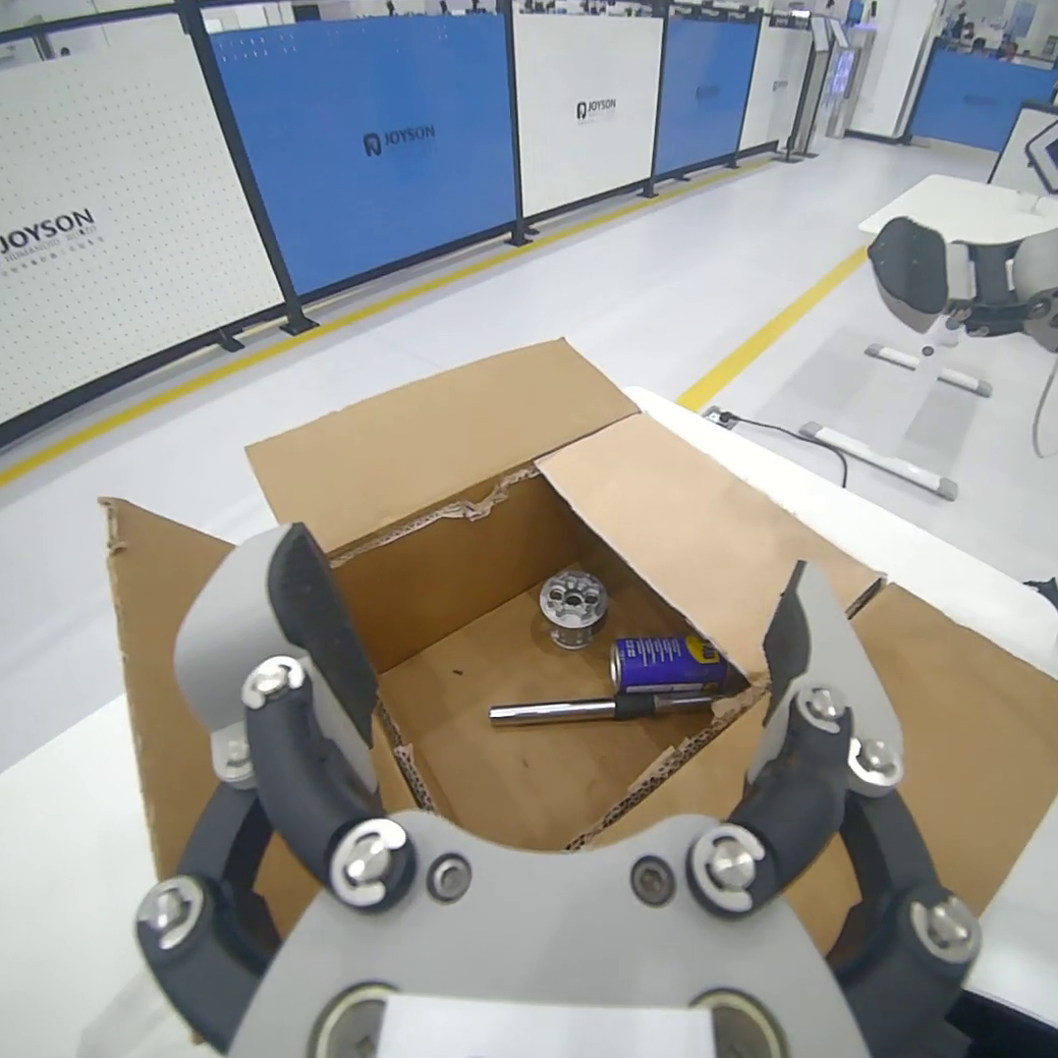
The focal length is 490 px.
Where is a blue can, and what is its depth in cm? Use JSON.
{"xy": [679, 662], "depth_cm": 39.1}
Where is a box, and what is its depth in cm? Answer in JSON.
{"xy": [443, 494], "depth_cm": 35.9}
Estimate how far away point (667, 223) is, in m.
3.13
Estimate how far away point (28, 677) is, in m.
1.09
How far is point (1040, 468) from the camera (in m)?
1.48
